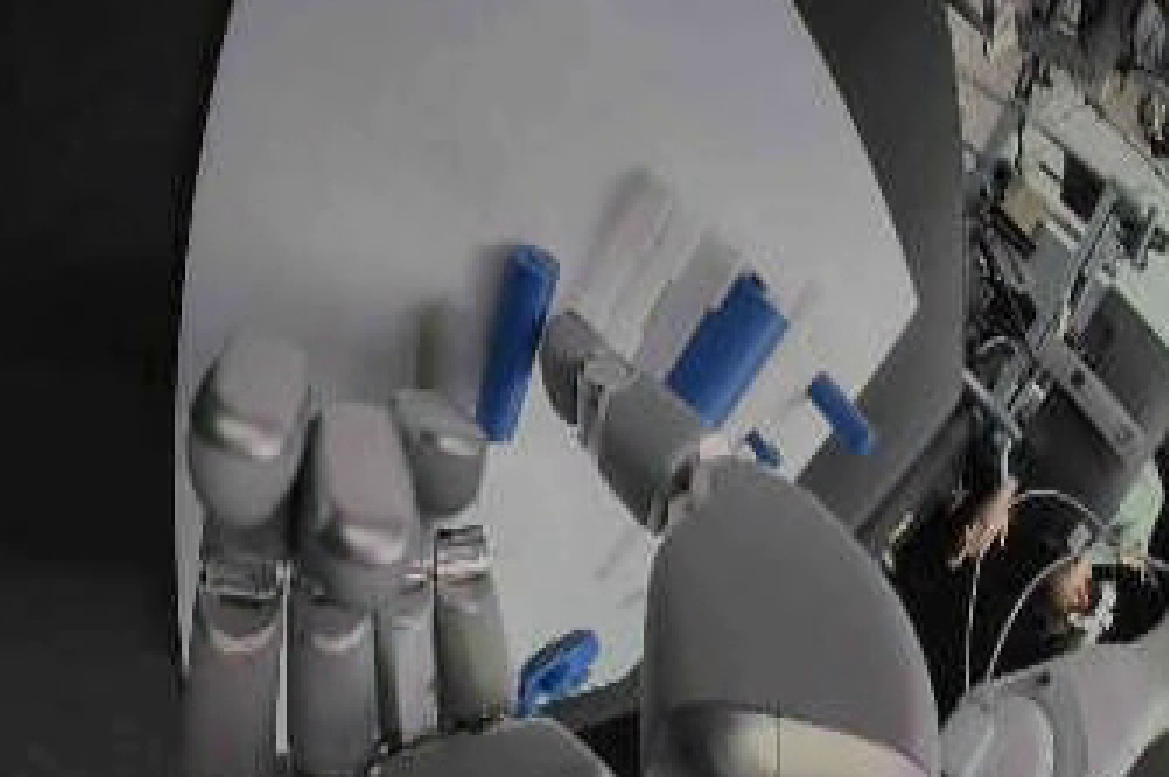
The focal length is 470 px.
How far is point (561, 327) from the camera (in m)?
0.128
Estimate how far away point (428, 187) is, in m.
0.109
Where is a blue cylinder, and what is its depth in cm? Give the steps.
Location: (726, 351)
Edge pixels: (698, 326), (762, 369)
Size in pixels = √((762 - 698)² + (369 - 326)²) = 77 px
Actual size ≈ 2.6 cm
Distance from the camera = focal length · actual size / size in pixels = 470 · 2.6 / 77 = 15.9 cm
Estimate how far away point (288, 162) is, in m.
0.091
